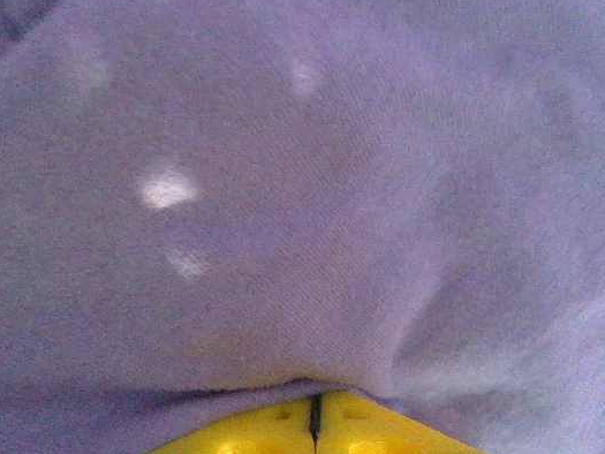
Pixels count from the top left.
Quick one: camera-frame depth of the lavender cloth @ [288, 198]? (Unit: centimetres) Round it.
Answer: Approx. 7 centimetres.
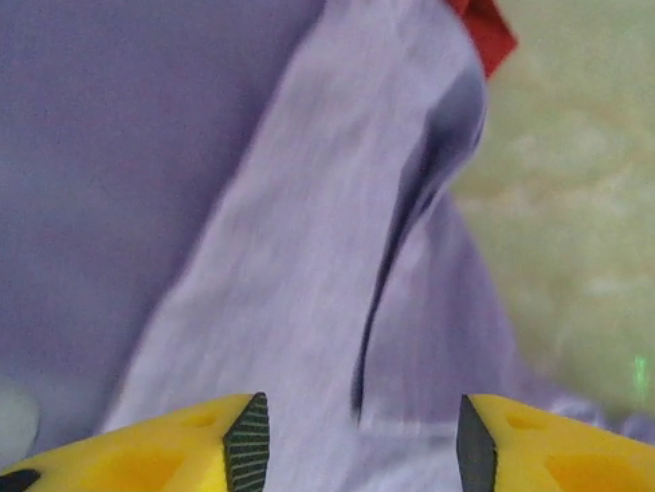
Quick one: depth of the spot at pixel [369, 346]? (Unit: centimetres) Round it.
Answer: Approx. 16 centimetres.
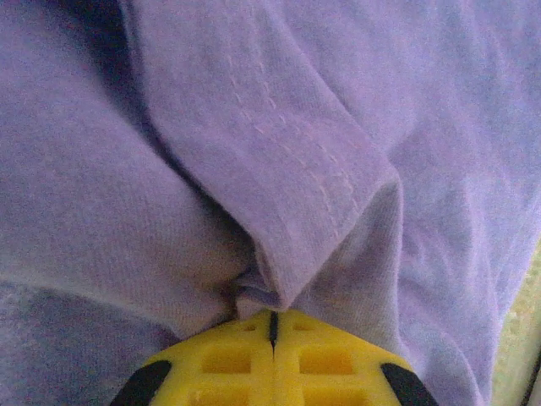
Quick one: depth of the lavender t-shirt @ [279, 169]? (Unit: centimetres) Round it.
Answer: Approx. 7 centimetres.
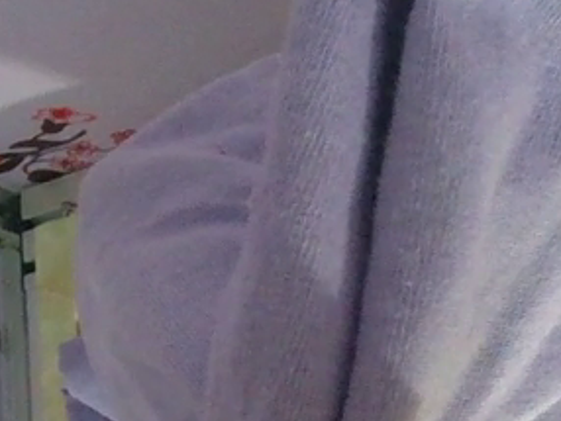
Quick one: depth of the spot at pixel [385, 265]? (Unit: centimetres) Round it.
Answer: Approx. 7 centimetres.
